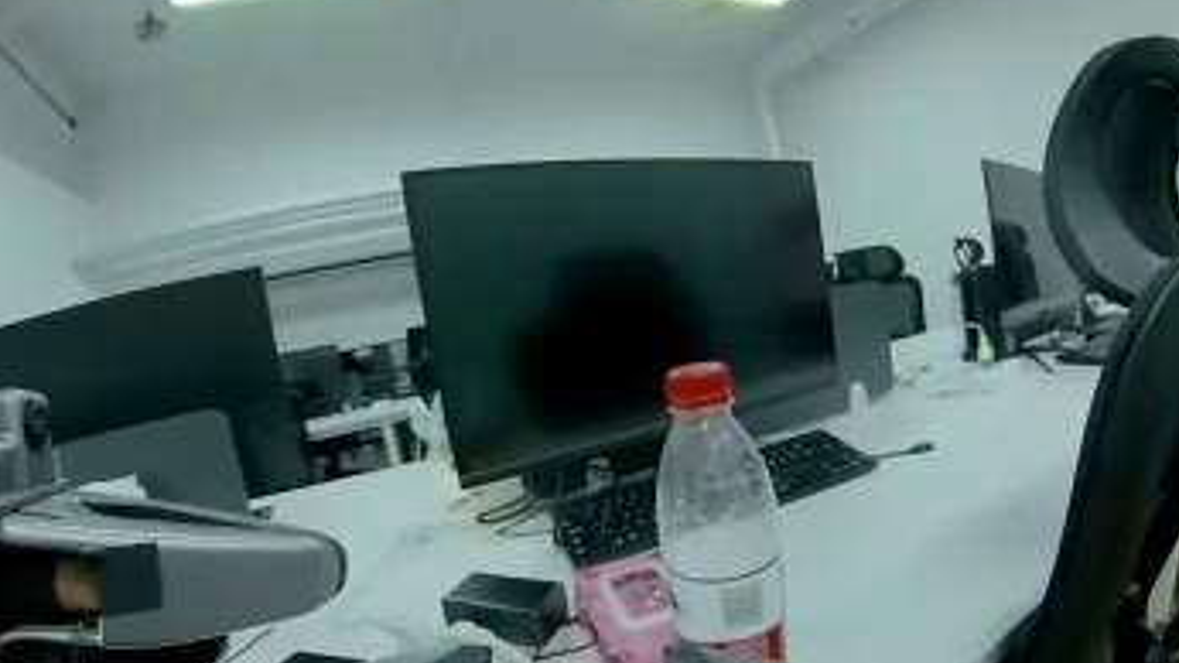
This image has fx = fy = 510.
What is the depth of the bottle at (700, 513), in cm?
25.3
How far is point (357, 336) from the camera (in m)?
3.11
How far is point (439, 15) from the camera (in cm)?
275.6
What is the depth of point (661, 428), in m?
0.67
